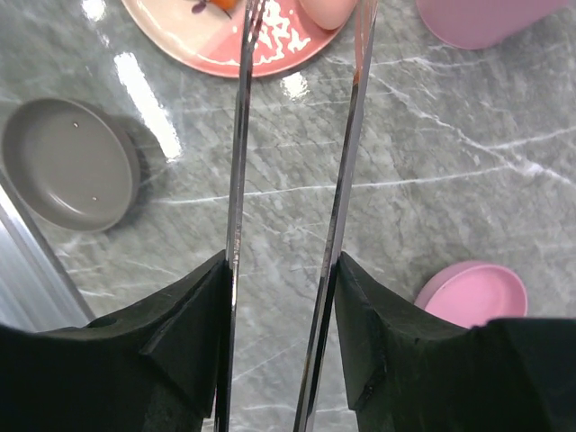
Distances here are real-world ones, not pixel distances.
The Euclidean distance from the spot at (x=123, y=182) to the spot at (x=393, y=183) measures 23.9 centimeters.
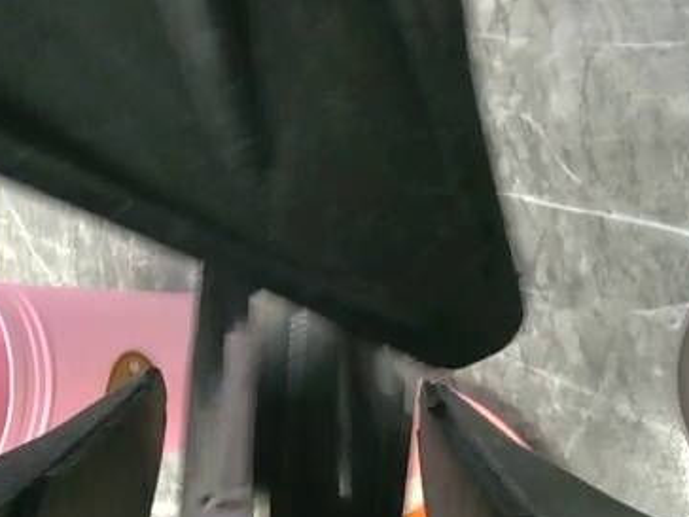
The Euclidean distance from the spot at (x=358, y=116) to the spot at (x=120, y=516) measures 7.7 centimeters.
